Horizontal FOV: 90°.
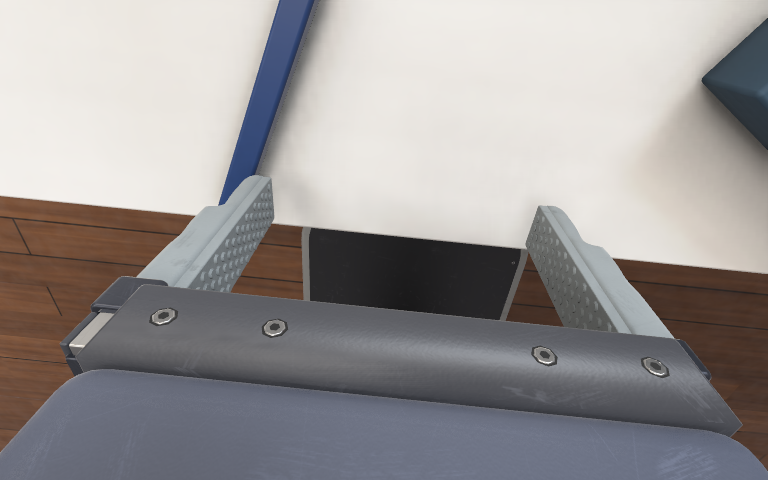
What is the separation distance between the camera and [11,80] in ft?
0.571

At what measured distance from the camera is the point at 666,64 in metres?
0.156

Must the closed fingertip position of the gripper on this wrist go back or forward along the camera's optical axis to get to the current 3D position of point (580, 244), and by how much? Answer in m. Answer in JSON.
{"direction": "back", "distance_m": 0.032}

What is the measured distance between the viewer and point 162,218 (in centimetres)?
108.9

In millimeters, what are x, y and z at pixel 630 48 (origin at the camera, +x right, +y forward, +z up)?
(99, 154, 77)

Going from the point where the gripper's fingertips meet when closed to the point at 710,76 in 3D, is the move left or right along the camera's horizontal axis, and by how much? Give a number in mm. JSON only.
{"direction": "right", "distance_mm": 123}

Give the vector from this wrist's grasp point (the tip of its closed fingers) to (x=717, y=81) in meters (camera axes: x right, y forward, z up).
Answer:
(0.123, -0.014, 0.050)

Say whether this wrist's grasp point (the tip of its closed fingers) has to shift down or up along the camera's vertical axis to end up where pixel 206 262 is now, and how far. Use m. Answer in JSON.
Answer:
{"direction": "down", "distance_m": 0.018}

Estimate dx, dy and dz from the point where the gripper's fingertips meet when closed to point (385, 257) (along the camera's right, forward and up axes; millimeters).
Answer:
(-5, 649, -49)

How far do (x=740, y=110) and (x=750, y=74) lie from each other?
2.0 cm

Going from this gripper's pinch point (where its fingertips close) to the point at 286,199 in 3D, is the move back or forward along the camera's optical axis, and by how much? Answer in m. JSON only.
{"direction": "forward", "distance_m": 0.036}

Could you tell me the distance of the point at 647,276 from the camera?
110.6 centimetres

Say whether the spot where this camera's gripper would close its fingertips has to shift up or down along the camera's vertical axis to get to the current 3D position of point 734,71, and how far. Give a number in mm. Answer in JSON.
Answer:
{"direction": "up", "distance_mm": 52}

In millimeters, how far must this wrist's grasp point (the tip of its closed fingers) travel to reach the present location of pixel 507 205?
63

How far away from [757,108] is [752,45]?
0.085 feet

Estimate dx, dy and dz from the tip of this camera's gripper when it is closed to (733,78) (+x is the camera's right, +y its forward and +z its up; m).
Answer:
(0.124, -0.020, 0.049)

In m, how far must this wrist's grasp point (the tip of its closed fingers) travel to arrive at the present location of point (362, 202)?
0.040

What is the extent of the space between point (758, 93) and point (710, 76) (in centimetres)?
2.6

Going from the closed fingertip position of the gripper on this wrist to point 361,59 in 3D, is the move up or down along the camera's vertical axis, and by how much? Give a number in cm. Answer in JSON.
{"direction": "up", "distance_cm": 6.4}

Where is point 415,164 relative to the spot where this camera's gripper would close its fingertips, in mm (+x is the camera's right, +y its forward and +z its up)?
(7, 22, 24)
